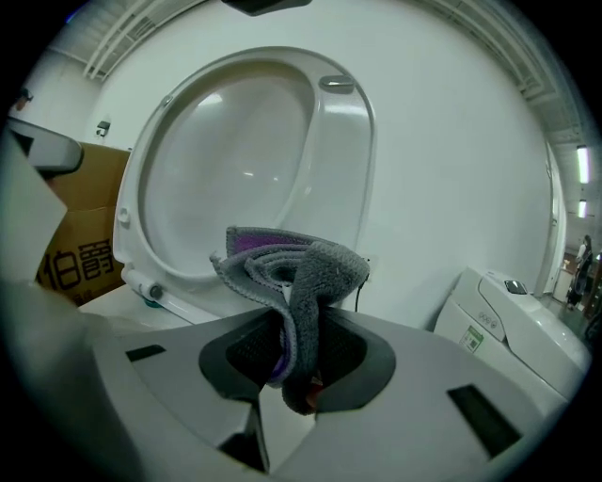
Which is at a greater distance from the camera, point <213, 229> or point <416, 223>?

point <213, 229>

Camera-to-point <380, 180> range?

~0.115 metres

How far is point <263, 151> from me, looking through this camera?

~0.127 metres

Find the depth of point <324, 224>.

~0.112 metres

